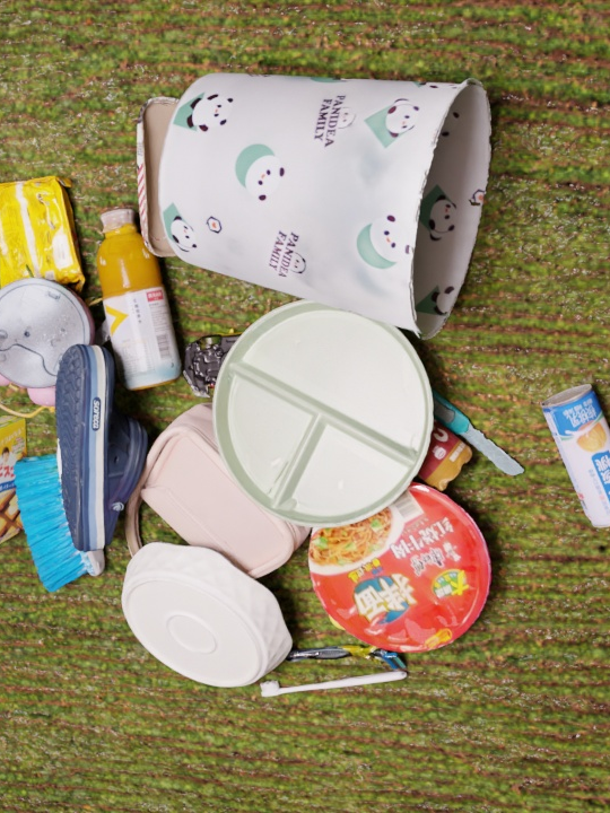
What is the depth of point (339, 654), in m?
1.16
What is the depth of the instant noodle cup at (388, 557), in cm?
109.9
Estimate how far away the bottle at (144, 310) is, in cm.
110.5
